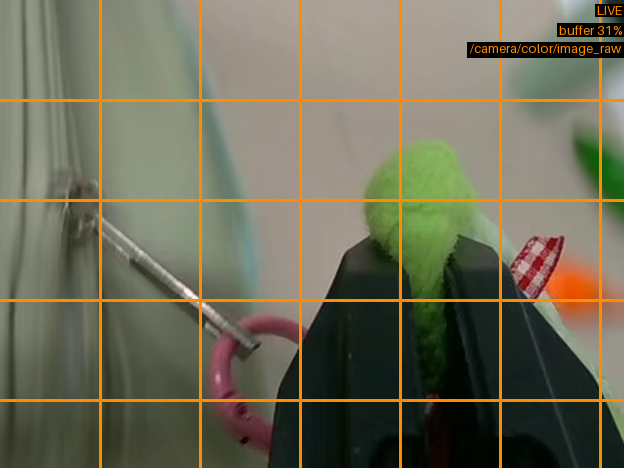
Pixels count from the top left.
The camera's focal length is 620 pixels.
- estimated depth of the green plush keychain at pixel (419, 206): 0.083 metres
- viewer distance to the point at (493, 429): 0.061 metres
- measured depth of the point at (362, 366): 0.065 metres
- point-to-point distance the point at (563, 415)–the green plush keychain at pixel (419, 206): 0.032 metres
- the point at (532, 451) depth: 0.061 metres
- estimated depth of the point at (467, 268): 0.078 metres
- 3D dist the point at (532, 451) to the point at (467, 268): 0.024 metres
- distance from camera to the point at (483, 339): 0.068 metres
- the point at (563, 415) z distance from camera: 0.062 metres
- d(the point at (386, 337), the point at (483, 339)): 0.011 metres
